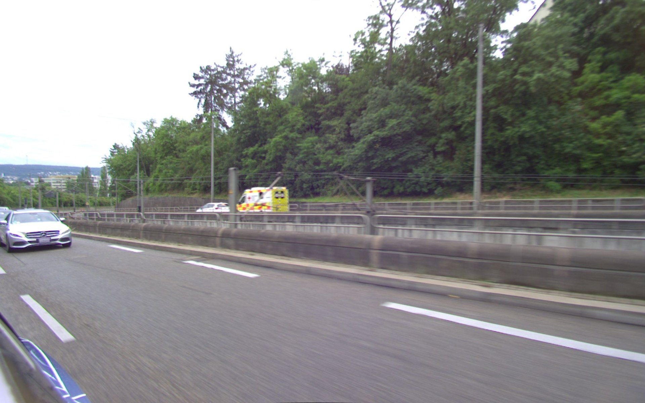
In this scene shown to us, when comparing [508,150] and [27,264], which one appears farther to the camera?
[508,150]

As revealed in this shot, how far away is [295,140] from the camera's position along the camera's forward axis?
119 ft

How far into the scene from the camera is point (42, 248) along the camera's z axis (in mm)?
12085

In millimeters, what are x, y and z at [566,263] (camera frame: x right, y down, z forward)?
(3531, 872, 4749)

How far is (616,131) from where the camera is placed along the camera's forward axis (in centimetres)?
2094

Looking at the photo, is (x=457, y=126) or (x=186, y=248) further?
(x=457, y=126)

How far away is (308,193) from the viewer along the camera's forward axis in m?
32.7

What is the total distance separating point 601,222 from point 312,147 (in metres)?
28.0

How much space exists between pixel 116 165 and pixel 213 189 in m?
48.5

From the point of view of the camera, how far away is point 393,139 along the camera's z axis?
29.9 meters

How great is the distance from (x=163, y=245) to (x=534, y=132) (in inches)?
813

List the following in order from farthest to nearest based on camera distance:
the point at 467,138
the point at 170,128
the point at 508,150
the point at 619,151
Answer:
1. the point at 170,128
2. the point at 467,138
3. the point at 508,150
4. the point at 619,151

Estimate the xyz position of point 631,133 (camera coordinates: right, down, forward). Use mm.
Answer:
(16904, -3490, 18074)

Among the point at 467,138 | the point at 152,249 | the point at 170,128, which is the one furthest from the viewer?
the point at 170,128

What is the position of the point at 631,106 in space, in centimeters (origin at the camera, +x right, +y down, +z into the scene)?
(1887, -546, 2015)

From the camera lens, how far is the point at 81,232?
57.1 ft

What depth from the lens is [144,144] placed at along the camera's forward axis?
7914cm

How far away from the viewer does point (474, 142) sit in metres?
23.2

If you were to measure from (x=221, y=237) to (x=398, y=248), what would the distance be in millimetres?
5612

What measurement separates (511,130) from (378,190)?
444 inches

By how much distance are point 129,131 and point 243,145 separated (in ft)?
146

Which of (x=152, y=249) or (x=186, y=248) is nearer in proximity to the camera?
(x=186, y=248)

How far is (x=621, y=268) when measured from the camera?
4.37m
